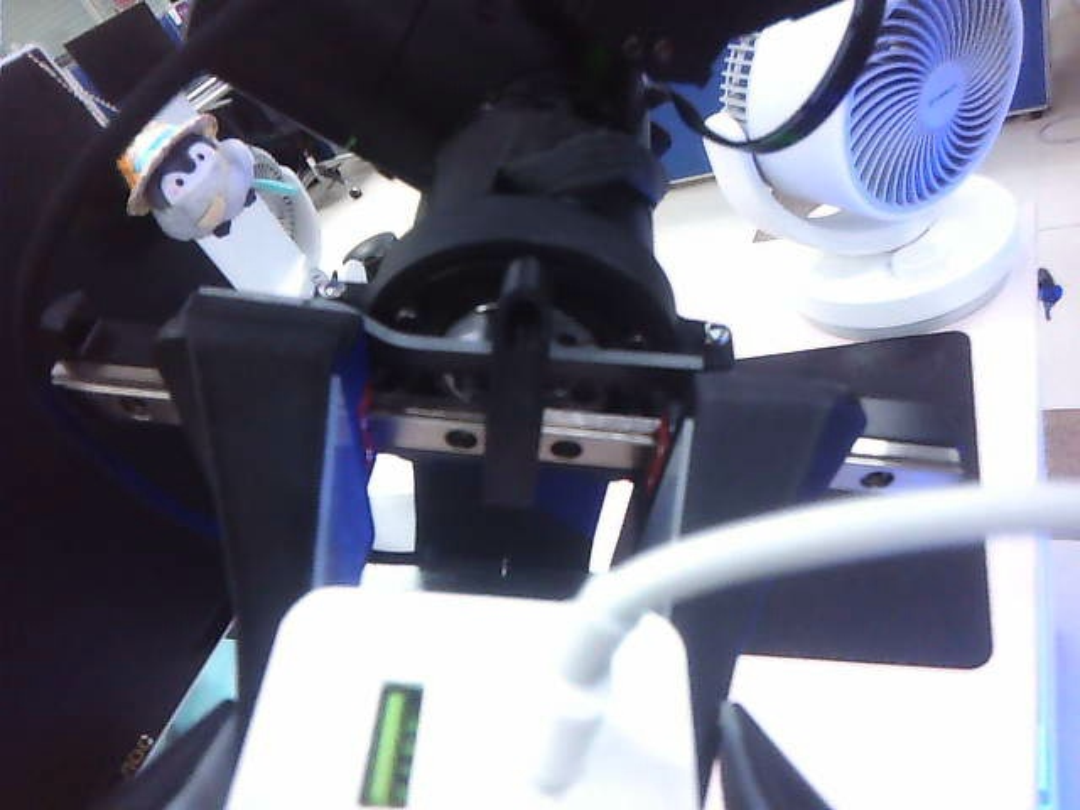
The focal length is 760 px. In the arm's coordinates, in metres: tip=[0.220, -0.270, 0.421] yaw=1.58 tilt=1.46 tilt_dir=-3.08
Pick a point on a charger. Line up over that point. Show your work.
Charger: pixel (458, 711)
Spot straight below the gripper: (479, 713)
Offset right in the picture ~ 0.008 m, after correcting for the viewing angle (in raw pixels, the point is left of the landing spot)
Offset up in the picture ~ -0.011 m
Picture right, in the arm's axes = (cos(yaw), sin(yaw)) = (cos(1.58), sin(1.58)) = (-0.009, 1.000)
Picture up, in the arm's axes = (-sin(yaw), cos(yaw)) = (-1.000, -0.009)
Move = offset right * picture right + offset up * picture up = 0.008 * (-0.009, 1.000) + (-0.011) * (-1.000, -0.009) = (0.011, 0.008) m
Target = tip + move = (0.220, -0.270) + (0.011, 0.008) = (0.231, -0.262) m
Distance to move = sqrt(0.011**2 + 0.008**2) = 0.014 m
Lined up already (within 0.02 m)? 0.014 < 0.02, so yes
